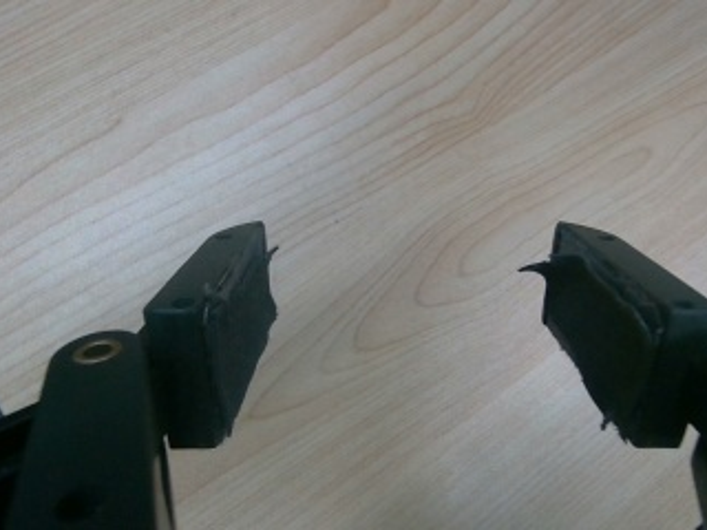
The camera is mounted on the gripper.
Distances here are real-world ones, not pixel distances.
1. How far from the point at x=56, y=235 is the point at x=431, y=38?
Around 175 mm.
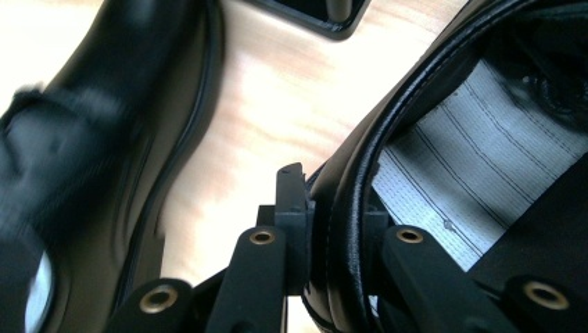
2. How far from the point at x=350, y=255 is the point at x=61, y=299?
Around 140 mm.
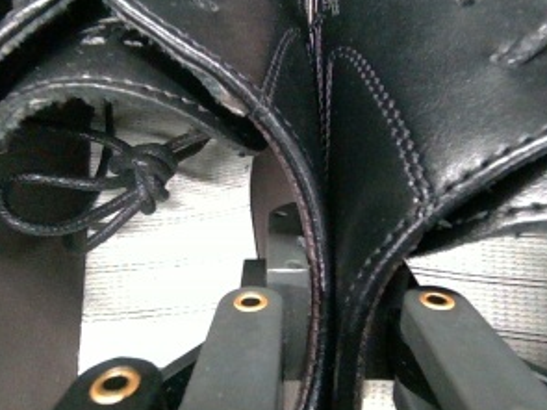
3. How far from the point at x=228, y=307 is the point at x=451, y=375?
Around 37 mm.
